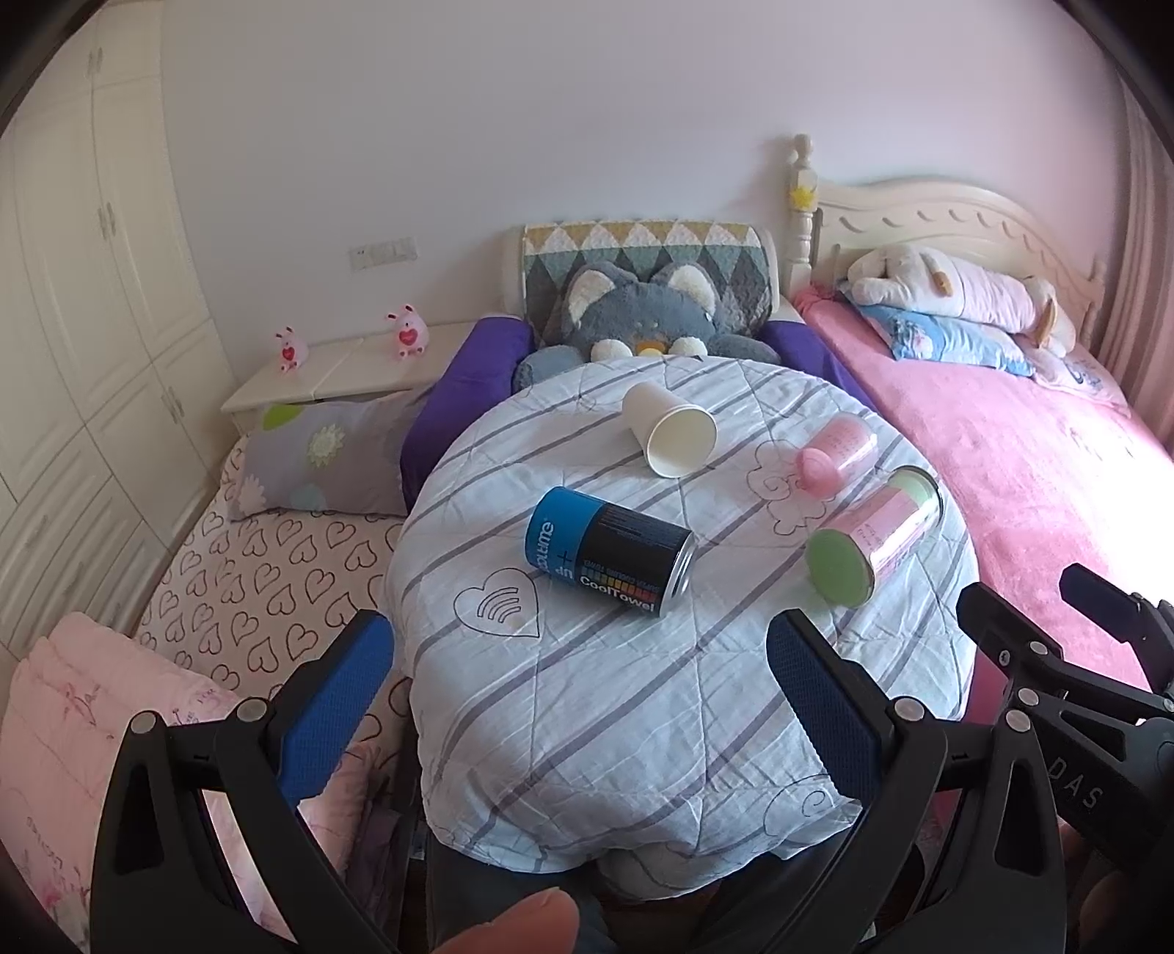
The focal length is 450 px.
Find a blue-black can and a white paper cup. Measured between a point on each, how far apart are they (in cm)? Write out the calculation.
Blue-black can: at (608, 551), depth ≈ 30.1 cm
White paper cup: at (672, 432), depth ≈ 41.3 cm
Difference in the image plane ≈ 11.5 cm
Depth difference = 41.3 − 30.1 = 11.2 cm
Distance = √(difference in the image plane² + depth difference²) = √(11.5² + 11.2²) = 16.1 cm
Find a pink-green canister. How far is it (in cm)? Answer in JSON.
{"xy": [872, 535], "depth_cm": 27.5}
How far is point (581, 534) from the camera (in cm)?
31.0
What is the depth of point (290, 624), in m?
0.82
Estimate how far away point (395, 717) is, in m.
0.68
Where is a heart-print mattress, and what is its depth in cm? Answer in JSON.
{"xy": [257, 573], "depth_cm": 92.9}
